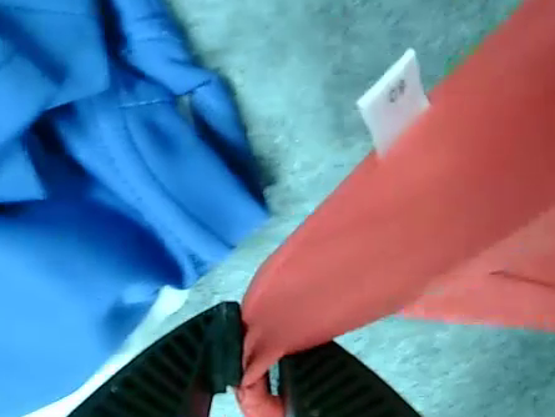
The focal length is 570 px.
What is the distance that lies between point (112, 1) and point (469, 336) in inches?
6.87

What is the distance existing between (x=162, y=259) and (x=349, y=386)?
0.076 meters

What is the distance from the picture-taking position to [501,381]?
0.773ft

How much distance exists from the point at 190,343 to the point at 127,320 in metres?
0.046

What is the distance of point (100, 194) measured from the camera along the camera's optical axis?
0.156m

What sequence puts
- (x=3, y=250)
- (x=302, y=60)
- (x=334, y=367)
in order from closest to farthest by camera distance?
(x=334, y=367) → (x=3, y=250) → (x=302, y=60)

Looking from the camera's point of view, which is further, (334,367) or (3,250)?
(3,250)

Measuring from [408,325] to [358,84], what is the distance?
9.6cm

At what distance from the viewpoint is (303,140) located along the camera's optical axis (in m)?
0.186

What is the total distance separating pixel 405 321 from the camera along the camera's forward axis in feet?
0.717

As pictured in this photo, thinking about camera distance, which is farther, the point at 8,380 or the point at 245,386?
the point at 8,380

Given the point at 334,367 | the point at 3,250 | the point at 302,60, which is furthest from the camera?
the point at 302,60

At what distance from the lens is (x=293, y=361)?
112mm

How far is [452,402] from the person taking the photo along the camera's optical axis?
0.783 feet

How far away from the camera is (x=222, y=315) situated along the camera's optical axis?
0.407 ft

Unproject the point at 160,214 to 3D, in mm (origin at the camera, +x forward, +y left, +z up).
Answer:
(153, 32, -2)

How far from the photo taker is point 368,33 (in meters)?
0.175

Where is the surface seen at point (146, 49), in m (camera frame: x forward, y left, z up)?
(0.158, 0.036, 0.044)

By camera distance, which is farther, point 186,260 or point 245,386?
point 186,260

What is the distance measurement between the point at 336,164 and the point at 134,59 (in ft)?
0.238

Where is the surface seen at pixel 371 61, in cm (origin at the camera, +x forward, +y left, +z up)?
(17.9, -2.9, 4.5)

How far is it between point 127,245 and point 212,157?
0.033m

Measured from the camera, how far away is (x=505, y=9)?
0.174 metres
